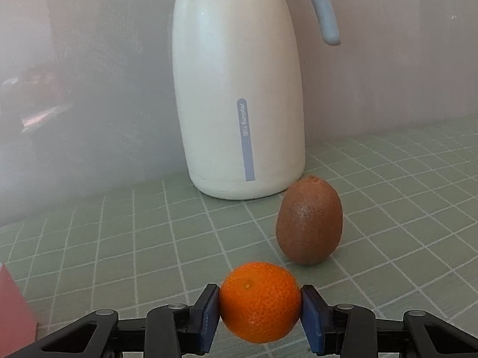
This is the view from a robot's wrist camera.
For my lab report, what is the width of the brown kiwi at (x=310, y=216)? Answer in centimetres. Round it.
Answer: 5 centimetres wide.
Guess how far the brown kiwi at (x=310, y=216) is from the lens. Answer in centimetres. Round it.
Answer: 21 centimetres, roughly.
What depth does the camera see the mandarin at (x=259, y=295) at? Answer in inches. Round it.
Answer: 5 inches or so.
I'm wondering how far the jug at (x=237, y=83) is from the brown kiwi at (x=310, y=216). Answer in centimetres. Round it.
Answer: approx 14 centimetres
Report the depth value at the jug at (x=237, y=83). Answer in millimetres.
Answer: The camera is 265 millimetres from the jug at (x=237, y=83).
